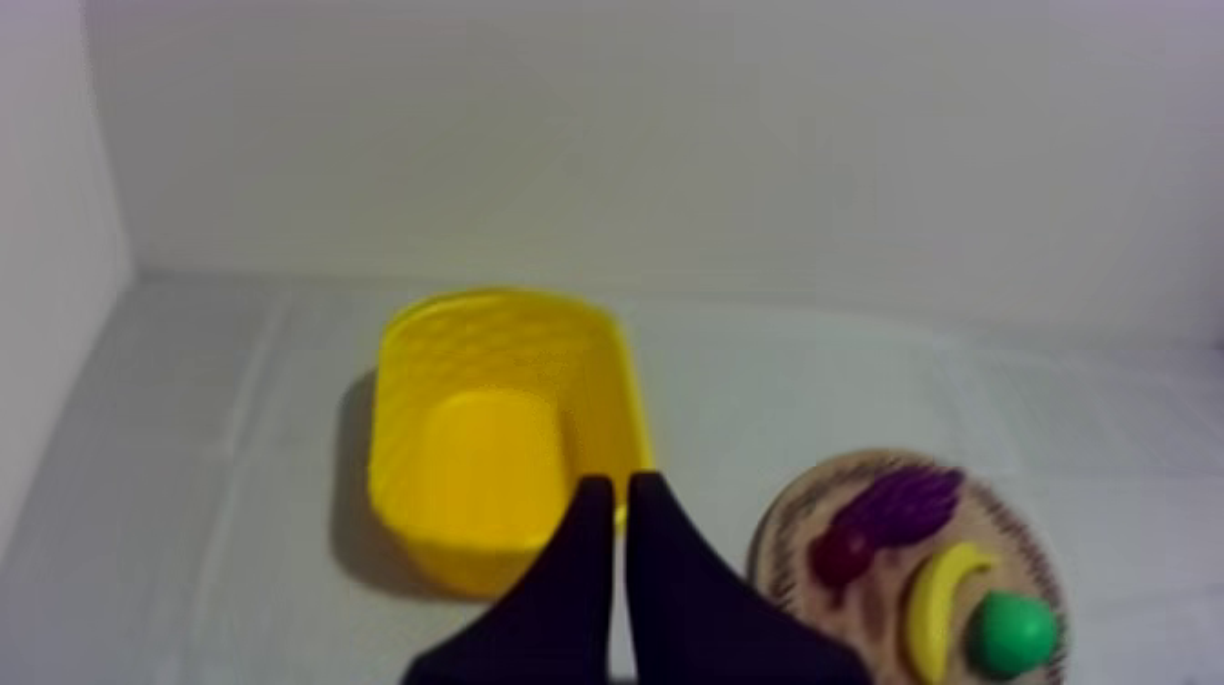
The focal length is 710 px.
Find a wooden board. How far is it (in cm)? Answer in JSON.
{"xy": [860, 622], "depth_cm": 52.9}
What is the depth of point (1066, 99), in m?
0.627
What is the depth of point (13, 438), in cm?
46.1
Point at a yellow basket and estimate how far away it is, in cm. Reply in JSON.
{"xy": [507, 412], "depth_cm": 63.1}
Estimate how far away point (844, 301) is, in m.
0.799
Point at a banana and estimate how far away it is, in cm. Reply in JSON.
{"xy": [958, 560], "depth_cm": 54.5}
